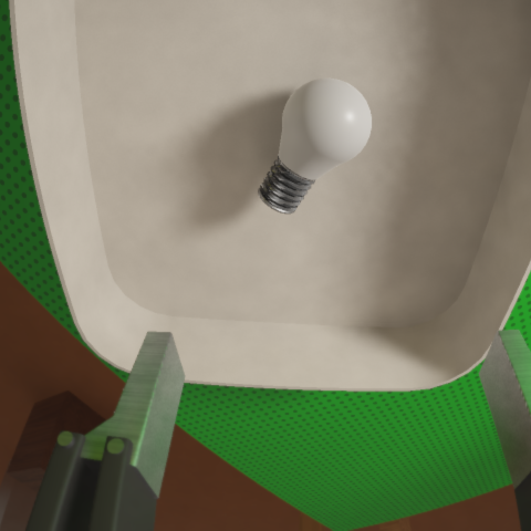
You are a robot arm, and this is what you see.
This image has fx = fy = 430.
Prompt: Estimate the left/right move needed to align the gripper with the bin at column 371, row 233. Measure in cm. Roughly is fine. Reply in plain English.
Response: Best guess: 3 cm to the right.

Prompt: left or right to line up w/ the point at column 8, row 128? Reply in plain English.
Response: Easy: left.

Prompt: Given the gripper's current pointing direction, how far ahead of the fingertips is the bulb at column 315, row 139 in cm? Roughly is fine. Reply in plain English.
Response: 11 cm.

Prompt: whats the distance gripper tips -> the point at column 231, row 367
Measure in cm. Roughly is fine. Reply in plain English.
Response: Around 18 cm, I'd say.

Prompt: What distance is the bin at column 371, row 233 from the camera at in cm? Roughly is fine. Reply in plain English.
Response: Estimated at 29 cm.

